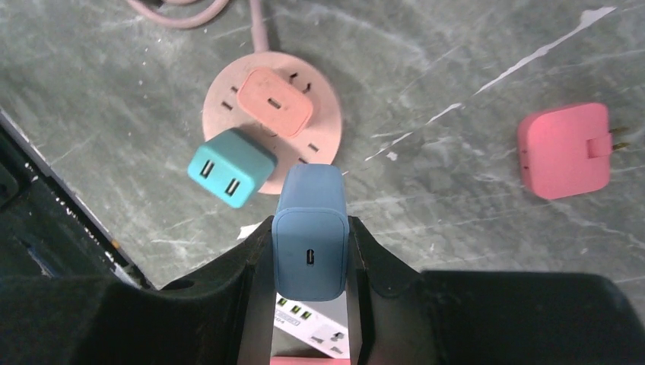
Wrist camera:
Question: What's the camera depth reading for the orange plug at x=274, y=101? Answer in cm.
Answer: 18.7 cm.

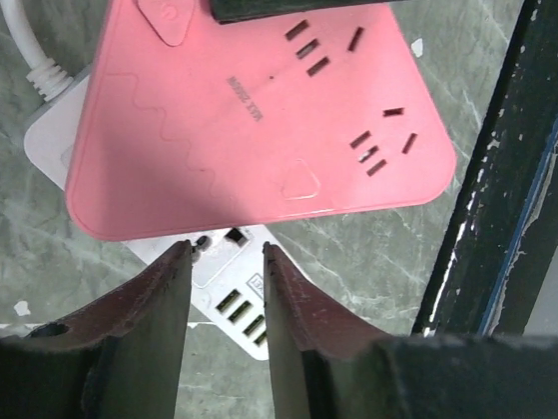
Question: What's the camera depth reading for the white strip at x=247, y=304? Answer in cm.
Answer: 19.0 cm.

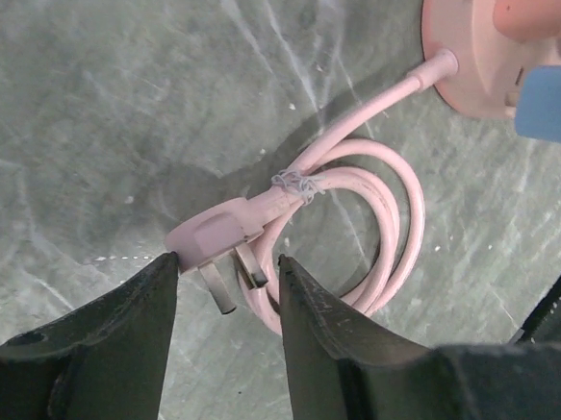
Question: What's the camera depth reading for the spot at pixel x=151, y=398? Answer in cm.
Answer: 9.9 cm.

